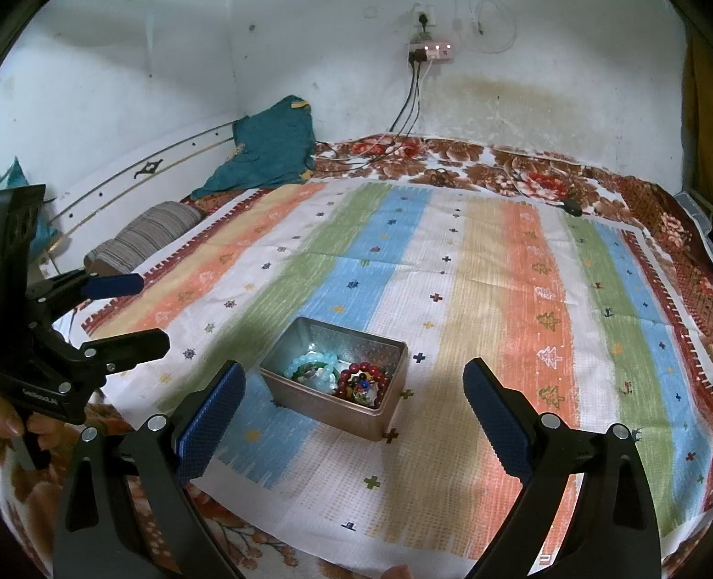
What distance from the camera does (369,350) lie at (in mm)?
321

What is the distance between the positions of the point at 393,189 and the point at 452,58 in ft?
1.963

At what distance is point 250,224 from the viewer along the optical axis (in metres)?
0.706

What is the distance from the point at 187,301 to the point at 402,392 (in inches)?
16.87

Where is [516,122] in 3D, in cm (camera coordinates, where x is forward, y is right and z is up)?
(77.4, 58.2, 60.8)

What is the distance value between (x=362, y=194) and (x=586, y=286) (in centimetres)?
60.6

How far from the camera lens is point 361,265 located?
20.25 inches

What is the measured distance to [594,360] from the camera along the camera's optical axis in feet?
0.956

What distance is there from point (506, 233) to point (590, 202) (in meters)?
0.428

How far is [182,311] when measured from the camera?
45.3 centimetres

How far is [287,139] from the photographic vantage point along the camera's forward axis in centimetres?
102.4

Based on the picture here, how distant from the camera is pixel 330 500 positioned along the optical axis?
0.211 m

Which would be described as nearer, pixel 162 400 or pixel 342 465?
pixel 342 465

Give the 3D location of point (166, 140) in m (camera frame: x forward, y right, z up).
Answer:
(0.856, -0.790, 0.618)

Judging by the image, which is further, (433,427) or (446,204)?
(446,204)

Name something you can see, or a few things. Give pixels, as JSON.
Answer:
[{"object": "dark red bead bracelet", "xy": [367, 382]}, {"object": "pale blue bead bracelet", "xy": [313, 362]}]

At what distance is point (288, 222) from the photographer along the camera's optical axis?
0.680m
